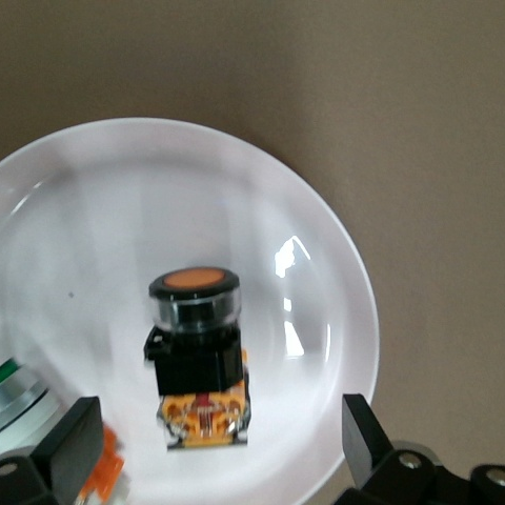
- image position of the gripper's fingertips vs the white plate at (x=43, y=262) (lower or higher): lower
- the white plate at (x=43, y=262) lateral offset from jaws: 2.9 inches to the left
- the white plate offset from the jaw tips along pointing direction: 0.5 inches
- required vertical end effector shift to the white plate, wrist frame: 2.2 inches up
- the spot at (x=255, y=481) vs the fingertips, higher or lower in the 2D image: lower
